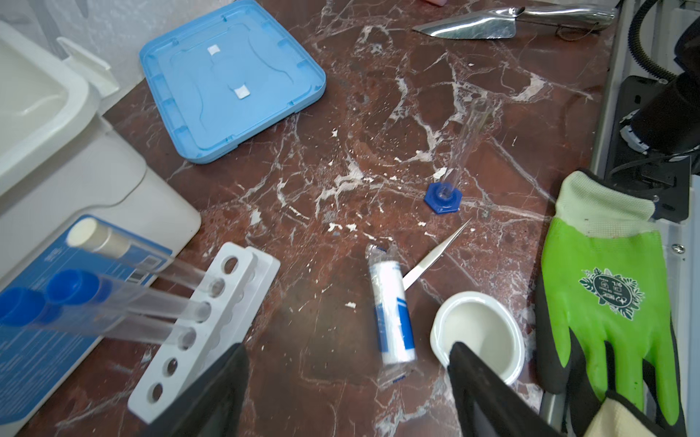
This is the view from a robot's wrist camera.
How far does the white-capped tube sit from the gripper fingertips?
149 millimetres
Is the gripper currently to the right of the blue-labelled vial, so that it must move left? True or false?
false
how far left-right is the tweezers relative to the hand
right 95 millimetres
